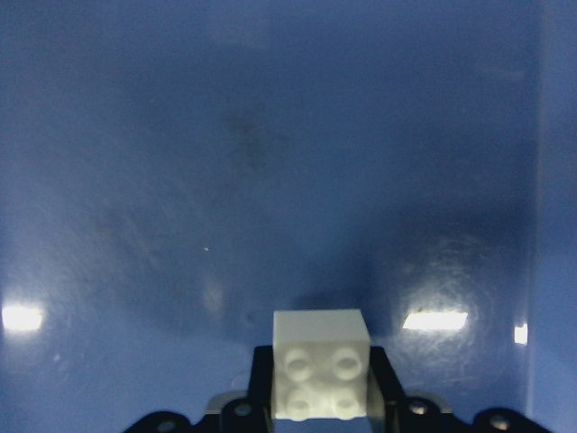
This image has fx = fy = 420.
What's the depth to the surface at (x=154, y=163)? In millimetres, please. Around 157 millimetres.
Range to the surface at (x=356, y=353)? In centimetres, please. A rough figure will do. Around 14 centimetres.
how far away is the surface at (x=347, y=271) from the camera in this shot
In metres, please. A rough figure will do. Around 0.16 metres.
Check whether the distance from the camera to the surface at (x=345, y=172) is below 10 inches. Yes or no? Yes.
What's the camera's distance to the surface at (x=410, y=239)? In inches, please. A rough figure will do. Around 6 inches.
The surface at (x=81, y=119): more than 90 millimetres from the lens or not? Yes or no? Yes.
